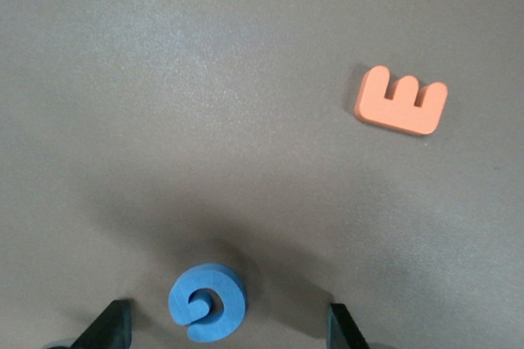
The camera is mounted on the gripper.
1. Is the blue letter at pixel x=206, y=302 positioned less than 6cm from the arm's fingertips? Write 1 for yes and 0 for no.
1
